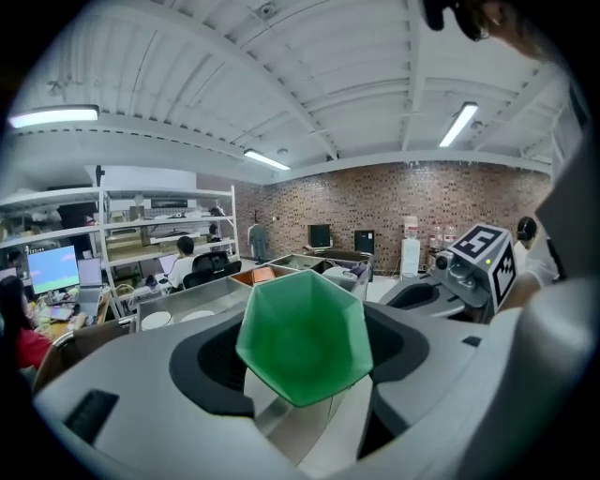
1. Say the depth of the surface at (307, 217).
Around 11.8 ft
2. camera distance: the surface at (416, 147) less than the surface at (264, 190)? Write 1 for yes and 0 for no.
1
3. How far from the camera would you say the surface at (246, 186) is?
Around 15.0 ft
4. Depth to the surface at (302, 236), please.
Around 12.2 ft
